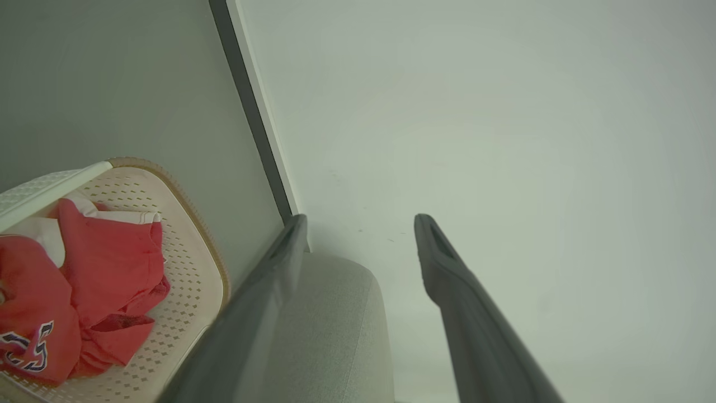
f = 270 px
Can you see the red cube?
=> Nope
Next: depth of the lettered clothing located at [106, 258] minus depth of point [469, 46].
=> -0.179 m
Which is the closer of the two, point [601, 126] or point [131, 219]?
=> Point [131, 219]
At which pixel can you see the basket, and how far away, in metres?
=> [195, 223], 0.362 m
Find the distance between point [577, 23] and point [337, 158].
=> 0.542 m
